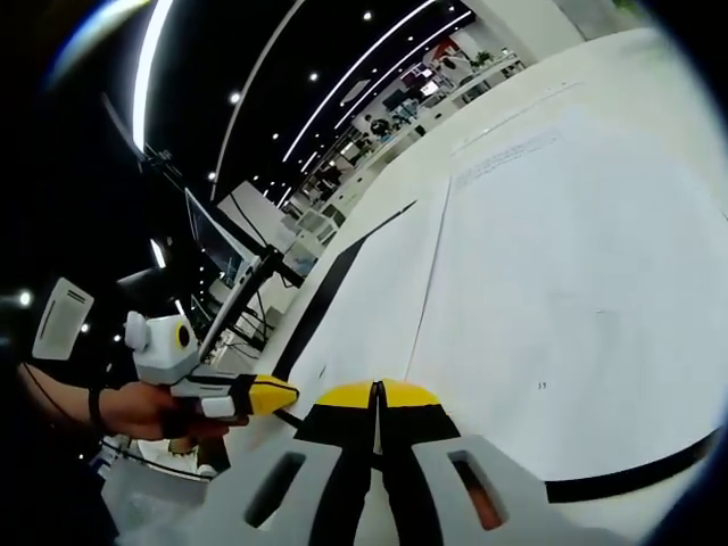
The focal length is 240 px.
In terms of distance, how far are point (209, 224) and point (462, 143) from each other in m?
0.554

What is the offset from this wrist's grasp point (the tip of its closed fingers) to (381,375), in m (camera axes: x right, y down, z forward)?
(0.001, -0.003, 0.013)

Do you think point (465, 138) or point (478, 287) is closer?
point (478, 287)

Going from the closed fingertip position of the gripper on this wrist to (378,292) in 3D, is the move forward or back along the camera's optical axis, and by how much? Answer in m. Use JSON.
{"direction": "forward", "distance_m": 0.098}

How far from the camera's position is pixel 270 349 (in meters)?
0.436

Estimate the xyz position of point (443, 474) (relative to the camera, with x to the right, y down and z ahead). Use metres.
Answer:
(0.018, 0.051, 0.045)

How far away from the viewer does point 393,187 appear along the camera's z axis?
55.7cm

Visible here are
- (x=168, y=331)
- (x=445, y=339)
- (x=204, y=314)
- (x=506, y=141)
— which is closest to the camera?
(x=445, y=339)

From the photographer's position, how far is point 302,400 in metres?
0.197

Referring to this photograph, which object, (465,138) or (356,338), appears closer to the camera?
(356,338)

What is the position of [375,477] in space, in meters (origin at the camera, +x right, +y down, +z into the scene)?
(0.002, 0.103, 0.094)

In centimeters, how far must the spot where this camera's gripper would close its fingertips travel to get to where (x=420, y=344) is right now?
3.4

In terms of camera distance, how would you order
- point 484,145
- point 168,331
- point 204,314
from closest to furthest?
1. point 168,331
2. point 484,145
3. point 204,314

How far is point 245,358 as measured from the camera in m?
1.386

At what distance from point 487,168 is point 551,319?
0.625 feet

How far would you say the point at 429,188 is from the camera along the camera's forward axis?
33.3 centimetres

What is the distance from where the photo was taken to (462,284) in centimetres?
13.5

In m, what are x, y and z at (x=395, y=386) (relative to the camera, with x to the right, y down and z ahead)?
(0.010, 0.049, 0.102)

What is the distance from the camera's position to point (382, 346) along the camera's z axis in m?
0.159

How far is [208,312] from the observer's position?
1164 mm

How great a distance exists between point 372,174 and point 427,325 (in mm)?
2683

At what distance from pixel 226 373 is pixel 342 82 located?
223.98 inches

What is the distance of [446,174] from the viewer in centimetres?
31.9

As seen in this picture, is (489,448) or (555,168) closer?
(489,448)

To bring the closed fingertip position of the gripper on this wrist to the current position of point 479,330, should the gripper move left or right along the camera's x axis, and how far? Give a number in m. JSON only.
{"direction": "right", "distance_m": 0.046}

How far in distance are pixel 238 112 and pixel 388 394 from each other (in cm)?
362.2

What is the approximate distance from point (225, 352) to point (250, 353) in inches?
7.09
